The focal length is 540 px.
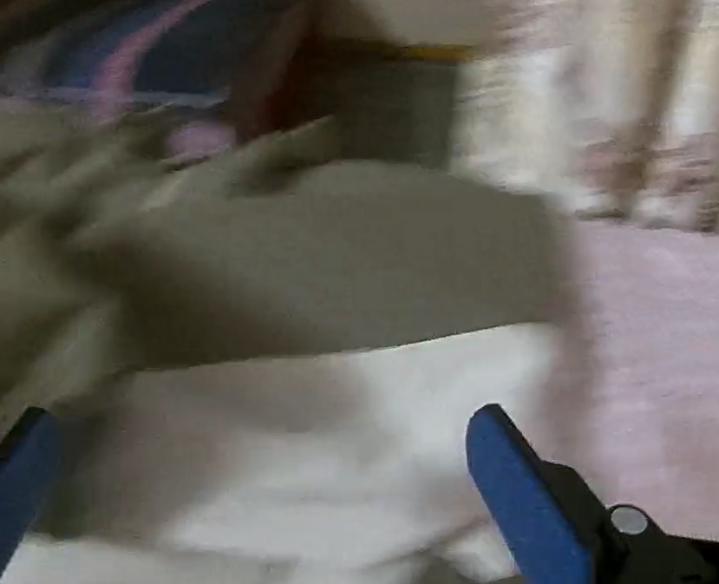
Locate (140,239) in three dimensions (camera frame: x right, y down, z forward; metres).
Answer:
(-0.112, -0.027, 0.257)

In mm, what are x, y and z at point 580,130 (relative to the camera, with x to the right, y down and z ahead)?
(156, -106, 335)

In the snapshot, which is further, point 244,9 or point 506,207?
point 244,9

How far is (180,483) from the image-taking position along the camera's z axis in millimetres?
188

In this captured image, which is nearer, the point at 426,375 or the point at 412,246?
the point at 426,375

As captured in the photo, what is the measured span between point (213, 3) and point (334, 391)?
1518mm

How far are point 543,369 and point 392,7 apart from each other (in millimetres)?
2375

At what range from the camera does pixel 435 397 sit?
0.220 m

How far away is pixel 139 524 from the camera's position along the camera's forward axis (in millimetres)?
178

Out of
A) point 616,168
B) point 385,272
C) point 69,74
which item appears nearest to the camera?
point 385,272

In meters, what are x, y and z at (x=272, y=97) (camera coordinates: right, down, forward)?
(-0.239, -0.560, 1.454)

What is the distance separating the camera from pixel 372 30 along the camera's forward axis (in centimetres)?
228.0

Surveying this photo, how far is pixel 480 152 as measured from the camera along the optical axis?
1.416 ft

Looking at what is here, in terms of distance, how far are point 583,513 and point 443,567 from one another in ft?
0.399

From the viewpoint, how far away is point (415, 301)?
0.244 metres

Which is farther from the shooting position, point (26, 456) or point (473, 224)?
point (473, 224)

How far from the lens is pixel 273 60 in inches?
54.65

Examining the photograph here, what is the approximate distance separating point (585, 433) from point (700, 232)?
0.777ft

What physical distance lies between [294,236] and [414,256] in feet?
0.198

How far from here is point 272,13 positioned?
4.412 ft

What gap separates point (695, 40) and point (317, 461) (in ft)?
1.085

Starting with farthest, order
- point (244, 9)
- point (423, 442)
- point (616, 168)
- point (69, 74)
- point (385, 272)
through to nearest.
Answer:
point (244, 9) → point (69, 74) → point (616, 168) → point (385, 272) → point (423, 442)

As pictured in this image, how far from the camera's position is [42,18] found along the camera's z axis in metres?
1.424
